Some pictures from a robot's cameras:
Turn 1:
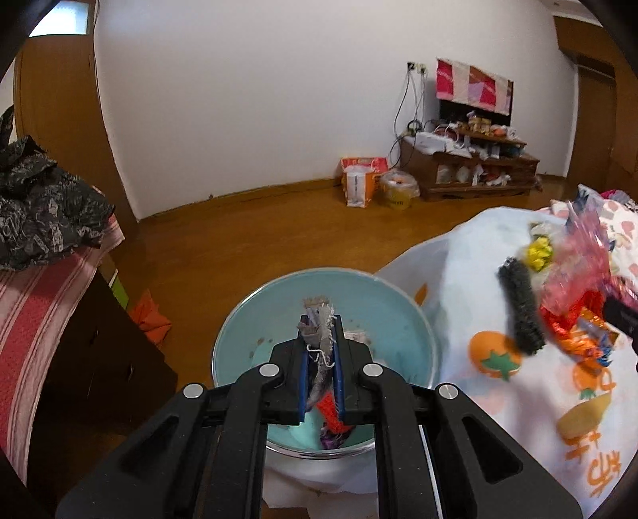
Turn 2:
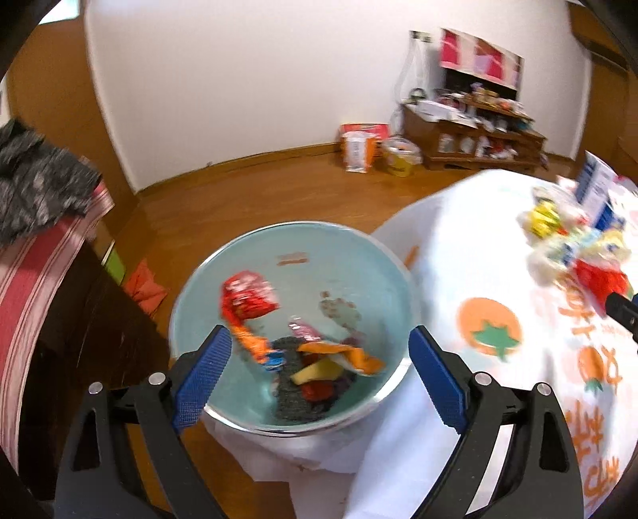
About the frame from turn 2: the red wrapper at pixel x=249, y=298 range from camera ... 0.27 meters.
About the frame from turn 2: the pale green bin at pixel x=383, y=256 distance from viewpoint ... 0.24 meters.
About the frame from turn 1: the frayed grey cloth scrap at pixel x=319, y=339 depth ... 0.10 meters.
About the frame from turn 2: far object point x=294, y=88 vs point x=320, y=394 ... Point x=294, y=88.
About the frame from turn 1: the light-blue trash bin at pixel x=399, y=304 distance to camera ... 0.27 meters.
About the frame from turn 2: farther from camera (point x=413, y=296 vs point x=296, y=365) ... Point x=296, y=365.
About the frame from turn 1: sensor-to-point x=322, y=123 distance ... 1.65 meters.
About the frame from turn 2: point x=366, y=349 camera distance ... 0.32 meters.
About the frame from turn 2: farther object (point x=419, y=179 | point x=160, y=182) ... Point x=160, y=182.
